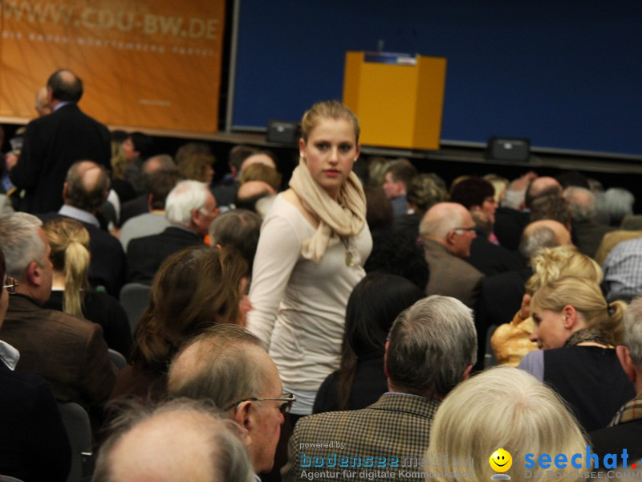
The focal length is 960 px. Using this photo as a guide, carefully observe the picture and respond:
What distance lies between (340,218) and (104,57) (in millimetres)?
11523

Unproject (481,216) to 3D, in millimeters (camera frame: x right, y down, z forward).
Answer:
(1063, -162, 6363)

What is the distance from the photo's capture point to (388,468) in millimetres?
2232

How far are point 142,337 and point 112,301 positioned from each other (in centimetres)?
133

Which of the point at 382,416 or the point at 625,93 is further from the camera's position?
the point at 625,93

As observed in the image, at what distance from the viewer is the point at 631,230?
7.00 m

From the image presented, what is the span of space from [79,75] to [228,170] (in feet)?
9.14

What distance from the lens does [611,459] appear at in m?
2.16

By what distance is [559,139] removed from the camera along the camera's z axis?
14290 millimetres

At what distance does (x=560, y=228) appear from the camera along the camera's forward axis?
5.15 m

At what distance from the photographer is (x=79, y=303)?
3.78 metres

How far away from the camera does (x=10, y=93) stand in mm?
13658

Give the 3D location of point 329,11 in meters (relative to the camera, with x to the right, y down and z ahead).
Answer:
(0.13, -3.47, 14.50)

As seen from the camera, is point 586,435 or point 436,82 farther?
point 436,82

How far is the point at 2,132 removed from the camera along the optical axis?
31.9ft

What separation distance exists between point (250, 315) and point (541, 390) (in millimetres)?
1423

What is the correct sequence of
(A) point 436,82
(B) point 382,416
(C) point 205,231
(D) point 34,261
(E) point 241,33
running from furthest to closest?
(E) point 241,33 > (A) point 436,82 > (C) point 205,231 > (D) point 34,261 > (B) point 382,416

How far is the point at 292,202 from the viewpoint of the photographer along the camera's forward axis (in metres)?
3.16

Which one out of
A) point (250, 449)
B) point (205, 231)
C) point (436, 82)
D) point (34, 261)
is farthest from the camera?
point (436, 82)

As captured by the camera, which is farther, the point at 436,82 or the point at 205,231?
the point at 436,82

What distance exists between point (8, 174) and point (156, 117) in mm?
6399

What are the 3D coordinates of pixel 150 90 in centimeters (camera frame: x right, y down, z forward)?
(-250, -221, 1405)

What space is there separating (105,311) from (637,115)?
11819 millimetres
